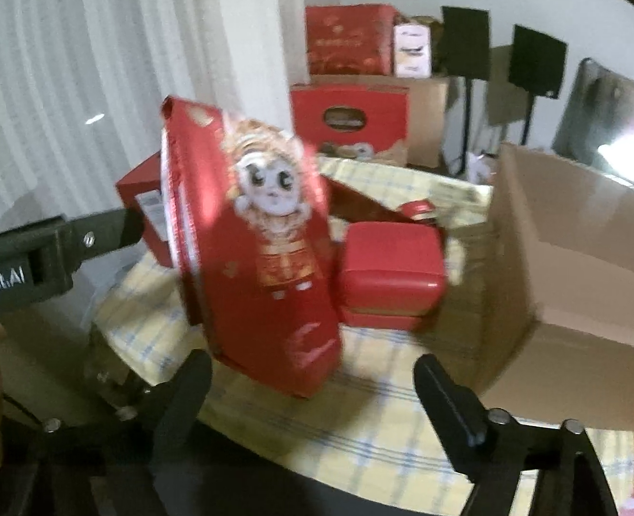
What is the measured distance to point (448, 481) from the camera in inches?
5.16

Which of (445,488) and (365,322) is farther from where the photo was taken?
(365,322)

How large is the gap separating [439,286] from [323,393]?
0.114 meters

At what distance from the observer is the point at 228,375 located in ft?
0.699

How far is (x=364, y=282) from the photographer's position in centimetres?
20.5

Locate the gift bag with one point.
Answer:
(268, 252)

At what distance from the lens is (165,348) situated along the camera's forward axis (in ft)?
0.776

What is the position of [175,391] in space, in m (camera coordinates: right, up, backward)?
(-0.042, -0.039, -0.073)

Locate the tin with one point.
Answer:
(392, 276)

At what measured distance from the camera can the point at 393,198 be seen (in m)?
0.375

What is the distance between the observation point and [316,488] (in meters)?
0.152

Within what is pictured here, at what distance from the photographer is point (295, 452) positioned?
164mm

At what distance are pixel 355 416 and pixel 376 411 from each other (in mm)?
15

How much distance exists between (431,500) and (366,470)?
0.049 metres

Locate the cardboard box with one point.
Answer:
[584, 262]

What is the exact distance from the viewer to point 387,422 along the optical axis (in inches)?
6.83

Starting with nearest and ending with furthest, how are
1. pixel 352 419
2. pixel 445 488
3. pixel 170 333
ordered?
pixel 445 488 → pixel 352 419 → pixel 170 333

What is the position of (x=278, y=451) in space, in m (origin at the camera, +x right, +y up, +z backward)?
(-0.026, -0.130, -0.165)

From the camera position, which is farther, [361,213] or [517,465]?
[361,213]

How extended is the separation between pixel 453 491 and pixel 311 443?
0.334ft
